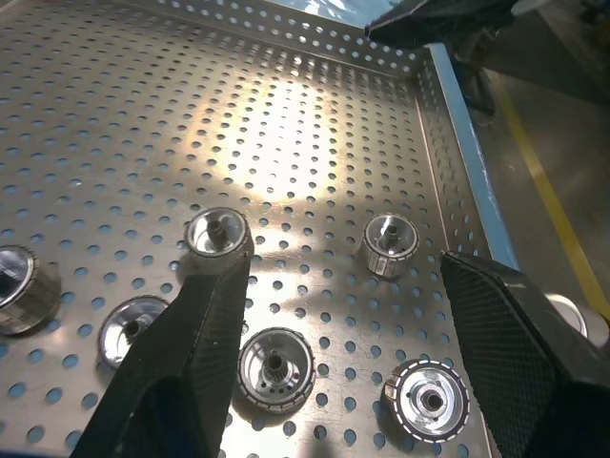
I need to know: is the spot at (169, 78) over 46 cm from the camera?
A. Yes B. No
B
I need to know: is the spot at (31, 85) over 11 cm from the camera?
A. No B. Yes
B
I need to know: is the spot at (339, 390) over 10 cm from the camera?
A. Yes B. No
A
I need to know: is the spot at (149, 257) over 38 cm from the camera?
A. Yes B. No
B
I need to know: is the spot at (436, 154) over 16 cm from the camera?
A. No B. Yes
B
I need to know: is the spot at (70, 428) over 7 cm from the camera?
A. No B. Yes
B
